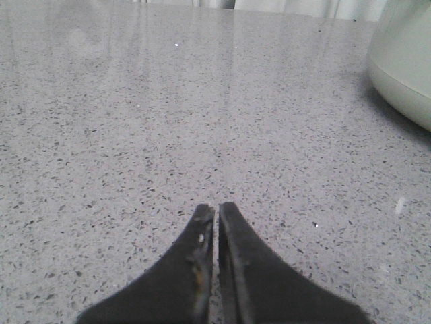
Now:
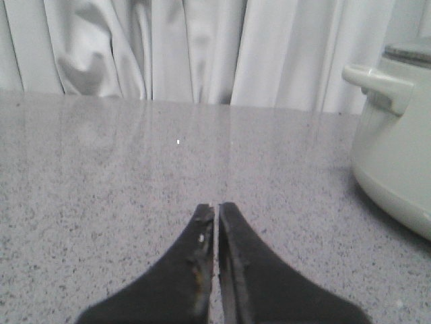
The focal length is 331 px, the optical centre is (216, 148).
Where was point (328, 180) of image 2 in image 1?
[340, 84]
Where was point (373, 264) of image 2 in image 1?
[383, 162]
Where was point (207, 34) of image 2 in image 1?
out of view
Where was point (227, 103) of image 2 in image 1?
[231, 8]
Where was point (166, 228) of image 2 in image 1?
[164, 127]
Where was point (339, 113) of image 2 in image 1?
[354, 20]
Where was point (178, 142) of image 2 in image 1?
[176, 45]
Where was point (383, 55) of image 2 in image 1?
out of view
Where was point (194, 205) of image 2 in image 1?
[194, 106]
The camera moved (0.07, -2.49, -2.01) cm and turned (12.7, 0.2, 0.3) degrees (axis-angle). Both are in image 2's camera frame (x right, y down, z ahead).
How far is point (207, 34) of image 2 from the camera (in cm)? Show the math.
In image 1: out of view, so can't triangulate
Depth by eye ≈ 60.7 cm
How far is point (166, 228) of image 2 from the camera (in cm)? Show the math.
In image 1: (164, 127)
Lens distortion: small
Without the rotation = (164, 127) rotated by (-12.7, -0.2, -0.3) degrees = (162, 201)
Parallax in y = 201 - 228 = -27 px
Pixels from centre = 201 - 148 = 53 px
Depth = (focal length × move down - pixels from centre × move ahead) / parallax = (331 × (-2.49) - 53 × (-2.01)) / (-27) = (-824.19 - (-106.53)) / (-27) = -717.66 / (-27) = 26.6 cm
